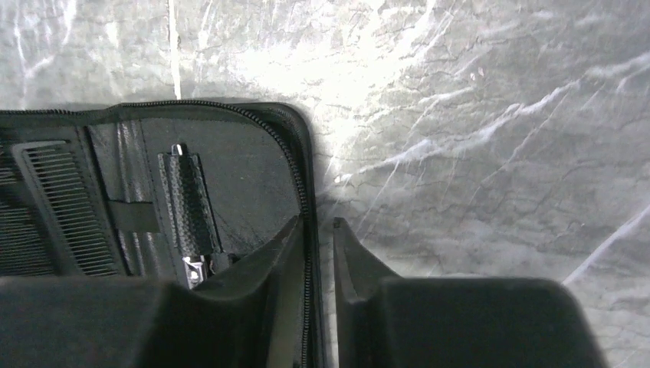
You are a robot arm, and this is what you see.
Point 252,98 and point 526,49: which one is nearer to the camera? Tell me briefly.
Closer: point 526,49
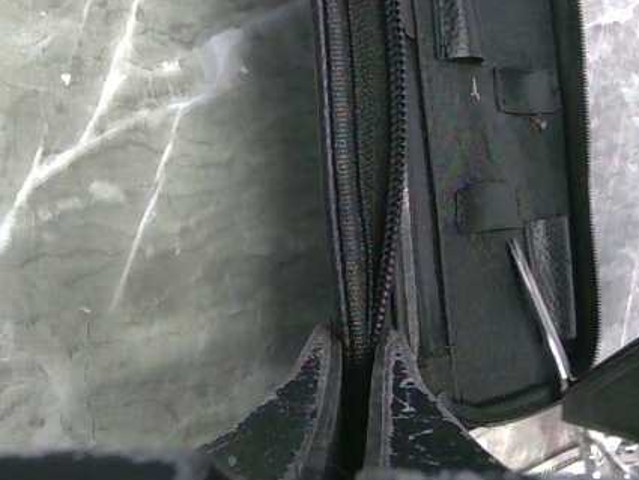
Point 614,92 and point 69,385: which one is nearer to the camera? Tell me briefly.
Closer: point 69,385
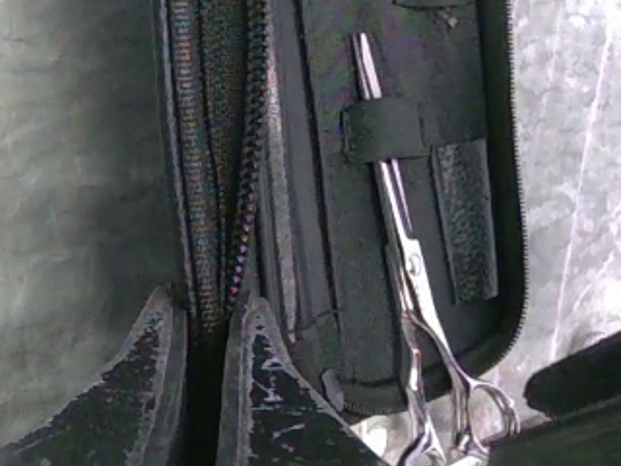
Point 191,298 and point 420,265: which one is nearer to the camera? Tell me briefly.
Closer: point 191,298
